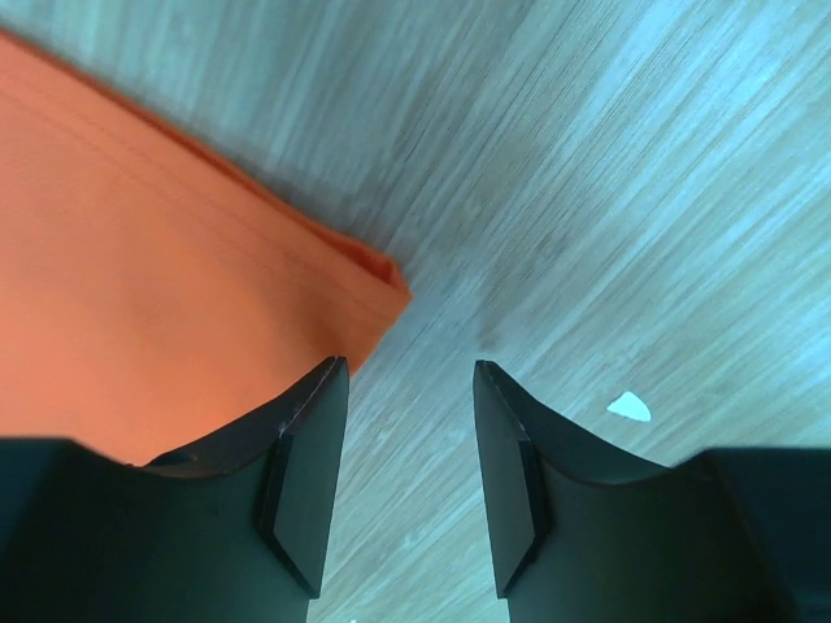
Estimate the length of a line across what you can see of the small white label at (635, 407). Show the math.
Physical size ≈ 1.2 cm
Edges: (615, 400), (650, 412)
Apparent size = √((650 − 615)² + (412 − 400)²) = 37 px
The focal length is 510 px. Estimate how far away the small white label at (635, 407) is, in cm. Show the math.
Depth = focal length × physical size ÷ apparent size = 510 × 1.2 ÷ 37 = 16.5 cm
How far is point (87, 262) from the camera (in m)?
0.165
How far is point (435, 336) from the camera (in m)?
0.160
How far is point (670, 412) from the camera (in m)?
0.160
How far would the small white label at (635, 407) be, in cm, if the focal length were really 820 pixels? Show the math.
Depth = focal length × physical size ÷ apparent size = 820 × 1.2 ÷ 37 = 26.6 cm
